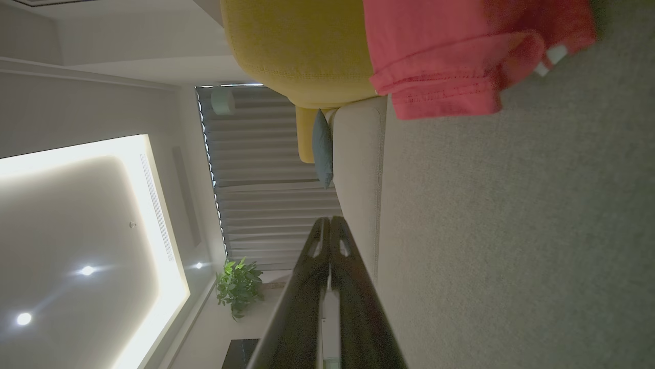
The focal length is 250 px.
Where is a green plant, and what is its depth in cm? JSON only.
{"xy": [237, 286], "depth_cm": 346.5}
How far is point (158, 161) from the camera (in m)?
3.098
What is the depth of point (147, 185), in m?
2.922
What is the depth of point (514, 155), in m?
0.145
